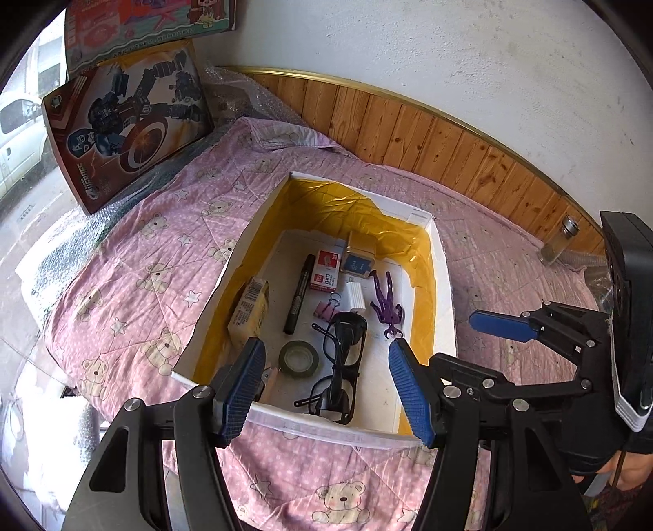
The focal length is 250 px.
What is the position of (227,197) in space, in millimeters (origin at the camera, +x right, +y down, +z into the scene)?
(-202, -162, 469)

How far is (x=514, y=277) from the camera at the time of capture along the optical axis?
49.9 centimetres

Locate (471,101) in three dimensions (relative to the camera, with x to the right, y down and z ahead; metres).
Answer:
(0.389, -0.470, 0.466)

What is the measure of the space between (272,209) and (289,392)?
0.232 meters

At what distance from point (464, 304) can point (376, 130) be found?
1.728ft

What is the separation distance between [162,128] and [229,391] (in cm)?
67.8

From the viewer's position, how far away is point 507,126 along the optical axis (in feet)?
1.536

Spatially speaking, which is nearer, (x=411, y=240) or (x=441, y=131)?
(x=411, y=240)

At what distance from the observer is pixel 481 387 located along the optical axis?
11.0cm

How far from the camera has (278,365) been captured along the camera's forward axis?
286 millimetres

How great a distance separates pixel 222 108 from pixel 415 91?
0.555 metres

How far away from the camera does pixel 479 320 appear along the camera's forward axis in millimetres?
169

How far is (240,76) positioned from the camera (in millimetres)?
520

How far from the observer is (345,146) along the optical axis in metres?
0.684

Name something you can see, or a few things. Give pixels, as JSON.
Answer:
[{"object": "black-framed glasses", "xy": [343, 347]}]

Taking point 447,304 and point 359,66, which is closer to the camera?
point 447,304

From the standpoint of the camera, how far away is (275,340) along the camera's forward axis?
306 millimetres

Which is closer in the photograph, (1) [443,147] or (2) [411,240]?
(2) [411,240]
